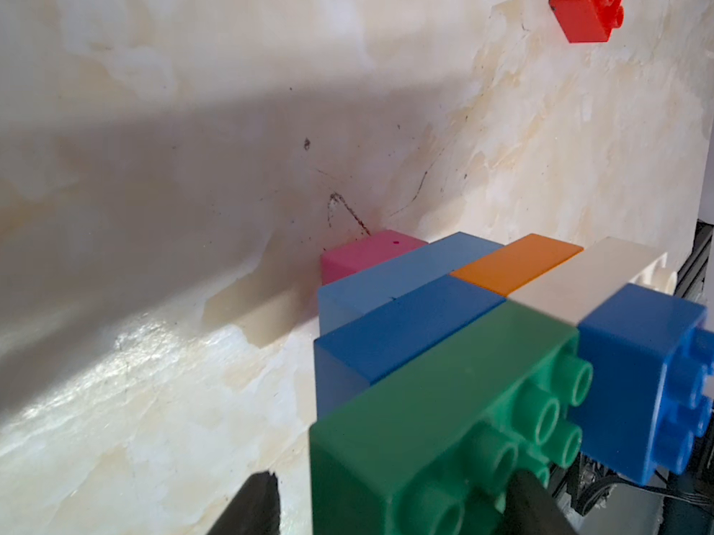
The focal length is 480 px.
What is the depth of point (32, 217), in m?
0.094
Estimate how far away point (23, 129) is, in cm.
9.0
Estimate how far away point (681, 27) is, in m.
0.372
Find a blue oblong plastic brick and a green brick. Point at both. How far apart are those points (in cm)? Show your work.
Blue oblong plastic brick: at (390, 334), depth ≈ 11.0 cm
Green brick: at (419, 448), depth ≈ 7.9 cm
Offset in the image plane ≈ 1.2 cm
Depth offset = 11.0 − 7.9 = 3.1 cm
Total distance = √(offset in the image plane² + depth offset²) = √(1.2² + 3.1²) = 3.3 cm
